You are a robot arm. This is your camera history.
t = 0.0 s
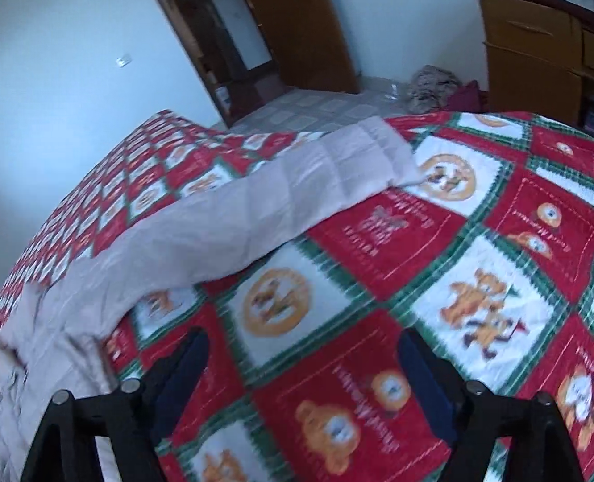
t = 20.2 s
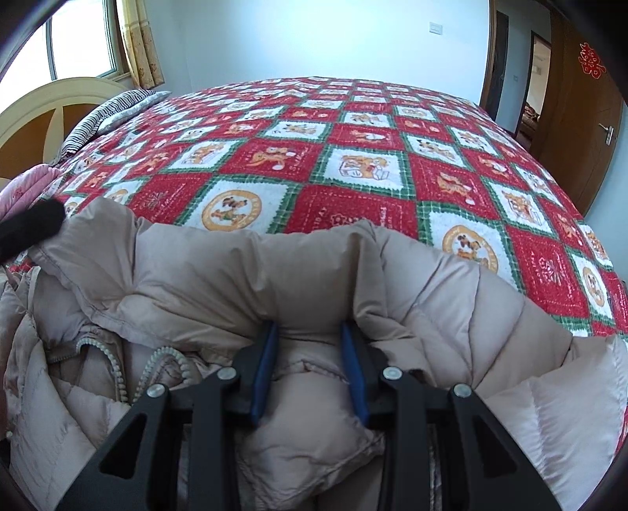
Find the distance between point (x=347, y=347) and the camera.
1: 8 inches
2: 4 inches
2: 4 inches
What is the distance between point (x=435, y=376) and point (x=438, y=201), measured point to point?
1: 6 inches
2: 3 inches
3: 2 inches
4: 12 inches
1: 6 inches
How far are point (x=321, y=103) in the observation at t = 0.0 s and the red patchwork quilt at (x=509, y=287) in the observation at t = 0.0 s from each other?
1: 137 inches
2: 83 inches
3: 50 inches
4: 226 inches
2: 83 inches
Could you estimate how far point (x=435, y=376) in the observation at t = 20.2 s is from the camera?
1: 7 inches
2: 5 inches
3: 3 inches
3: 3 inches
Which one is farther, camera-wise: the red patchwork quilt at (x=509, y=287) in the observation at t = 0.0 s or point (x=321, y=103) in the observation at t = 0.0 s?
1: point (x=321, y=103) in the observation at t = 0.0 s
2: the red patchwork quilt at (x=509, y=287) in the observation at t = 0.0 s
1: point (x=321, y=103) in the observation at t = 0.0 s
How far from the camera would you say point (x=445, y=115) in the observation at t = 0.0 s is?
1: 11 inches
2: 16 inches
1: 11 inches
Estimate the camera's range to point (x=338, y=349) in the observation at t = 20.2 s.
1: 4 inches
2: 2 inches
1: 4 inches
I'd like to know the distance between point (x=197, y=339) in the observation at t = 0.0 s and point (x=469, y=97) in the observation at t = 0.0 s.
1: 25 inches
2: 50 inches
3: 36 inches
2: 50 inches
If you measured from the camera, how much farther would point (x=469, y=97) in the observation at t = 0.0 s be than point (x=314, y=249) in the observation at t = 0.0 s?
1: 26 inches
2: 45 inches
1: 26 inches
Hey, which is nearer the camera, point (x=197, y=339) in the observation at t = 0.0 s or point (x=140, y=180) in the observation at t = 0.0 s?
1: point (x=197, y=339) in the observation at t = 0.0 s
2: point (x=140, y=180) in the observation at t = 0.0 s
1: point (x=197, y=339) in the observation at t = 0.0 s
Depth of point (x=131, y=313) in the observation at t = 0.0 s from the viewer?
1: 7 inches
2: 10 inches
2: 10 inches
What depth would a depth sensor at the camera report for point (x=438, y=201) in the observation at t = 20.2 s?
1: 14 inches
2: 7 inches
2: 7 inches
